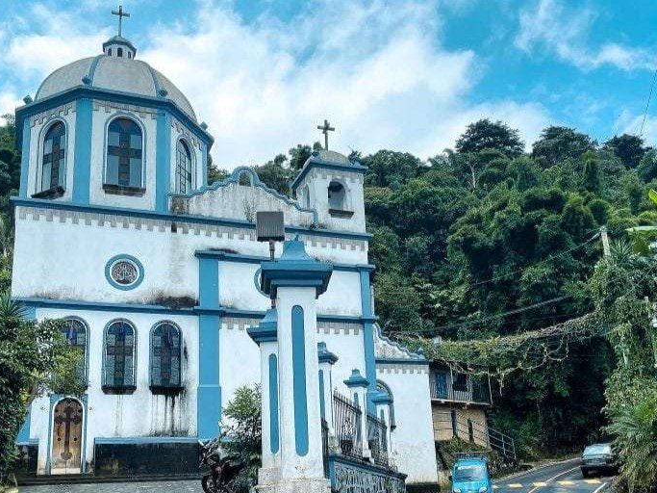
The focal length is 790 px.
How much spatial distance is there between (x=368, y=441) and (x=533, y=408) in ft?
73.6

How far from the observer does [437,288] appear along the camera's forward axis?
38054mm

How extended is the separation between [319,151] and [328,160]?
0.45 metres

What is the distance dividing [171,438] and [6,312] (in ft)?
22.7

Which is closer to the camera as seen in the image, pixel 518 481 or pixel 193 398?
pixel 193 398

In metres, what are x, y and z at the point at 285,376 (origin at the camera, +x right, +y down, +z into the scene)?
(-0.40, 1.19, 7.31)

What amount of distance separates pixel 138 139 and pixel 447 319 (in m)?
19.7

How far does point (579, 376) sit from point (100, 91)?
21359 millimetres

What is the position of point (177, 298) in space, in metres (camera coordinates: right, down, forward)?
(-3.56, 1.24, 18.80)

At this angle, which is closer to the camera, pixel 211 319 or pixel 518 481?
pixel 211 319

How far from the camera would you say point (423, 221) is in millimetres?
43868

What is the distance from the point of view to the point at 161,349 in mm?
18322

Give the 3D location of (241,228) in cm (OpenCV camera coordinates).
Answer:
(-217, -45, 1998)

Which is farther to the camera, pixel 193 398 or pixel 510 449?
pixel 510 449

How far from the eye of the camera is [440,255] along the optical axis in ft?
140

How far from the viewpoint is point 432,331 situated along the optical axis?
34.2m

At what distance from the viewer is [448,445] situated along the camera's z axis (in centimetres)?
2713

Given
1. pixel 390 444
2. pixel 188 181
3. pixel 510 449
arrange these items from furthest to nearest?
pixel 510 449
pixel 188 181
pixel 390 444

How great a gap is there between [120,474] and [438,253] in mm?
28552

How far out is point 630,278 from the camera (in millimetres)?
18966

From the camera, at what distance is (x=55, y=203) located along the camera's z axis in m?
18.3

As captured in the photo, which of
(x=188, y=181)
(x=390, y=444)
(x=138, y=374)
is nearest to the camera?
(x=390, y=444)

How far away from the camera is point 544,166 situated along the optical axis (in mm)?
54771
